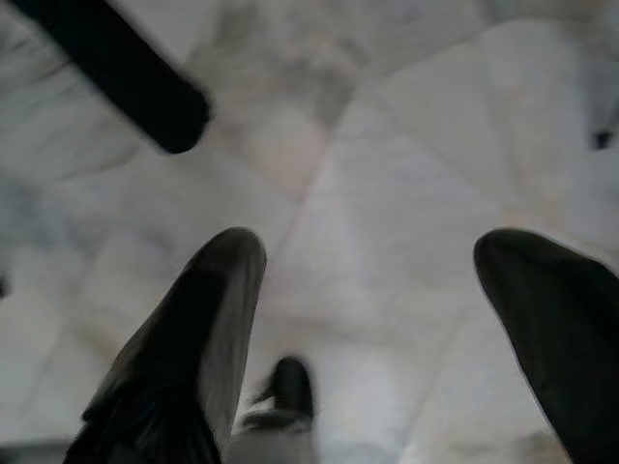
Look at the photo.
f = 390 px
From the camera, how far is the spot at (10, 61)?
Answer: 797 millimetres
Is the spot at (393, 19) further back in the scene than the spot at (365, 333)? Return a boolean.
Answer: true
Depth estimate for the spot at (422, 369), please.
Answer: 577 millimetres
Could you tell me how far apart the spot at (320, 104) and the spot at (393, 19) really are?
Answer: 222 millimetres
